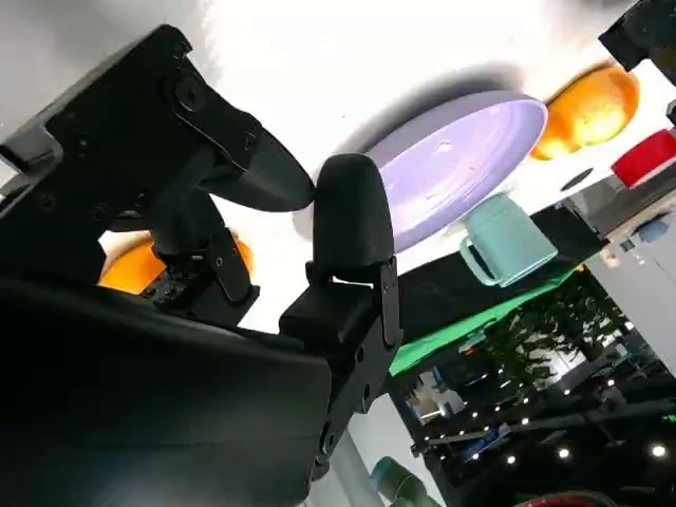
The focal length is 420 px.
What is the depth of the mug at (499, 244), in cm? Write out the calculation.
Physical size ≈ 9.3 cm
Edges: (469, 268), (531, 219)
Apparent size = √((531 - 469)² + (268 - 219)²) = 79 px
Distance = focal length · physical size / apparent size = 420 · 9.3 / 79 = 49.4 cm
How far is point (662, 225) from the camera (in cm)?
196.4
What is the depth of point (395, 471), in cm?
135.3
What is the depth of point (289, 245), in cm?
32.5
